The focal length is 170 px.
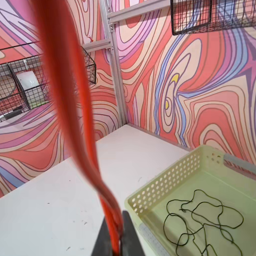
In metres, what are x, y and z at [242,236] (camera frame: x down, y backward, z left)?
(0.210, -0.370, -0.235)

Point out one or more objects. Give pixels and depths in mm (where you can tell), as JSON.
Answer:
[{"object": "green basket", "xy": [168, 178], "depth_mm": 454}, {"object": "orange cable", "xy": [76, 105]}, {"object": "dark cable", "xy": [203, 223]}]

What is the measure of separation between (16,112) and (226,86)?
611 mm

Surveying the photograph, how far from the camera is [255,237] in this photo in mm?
364

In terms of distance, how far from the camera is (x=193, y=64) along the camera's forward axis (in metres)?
0.541

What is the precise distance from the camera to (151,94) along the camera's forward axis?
0.719 meters

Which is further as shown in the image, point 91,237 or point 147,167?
point 147,167

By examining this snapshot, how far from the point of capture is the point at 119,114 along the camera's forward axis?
2.927 ft

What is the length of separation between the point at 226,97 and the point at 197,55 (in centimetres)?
14.4

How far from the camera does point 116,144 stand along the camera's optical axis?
72.3 cm

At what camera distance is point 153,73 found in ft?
2.202

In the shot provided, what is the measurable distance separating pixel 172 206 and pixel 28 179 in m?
0.577

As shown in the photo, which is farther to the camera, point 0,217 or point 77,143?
point 0,217

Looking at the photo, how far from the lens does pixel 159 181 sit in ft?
1.426

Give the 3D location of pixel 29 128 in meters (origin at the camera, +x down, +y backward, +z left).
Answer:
(0.001, -0.626, 0.390)

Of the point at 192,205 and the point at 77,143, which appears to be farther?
the point at 192,205

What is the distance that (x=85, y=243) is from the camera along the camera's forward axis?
0.395 meters

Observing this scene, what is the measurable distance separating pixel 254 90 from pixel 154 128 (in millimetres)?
399
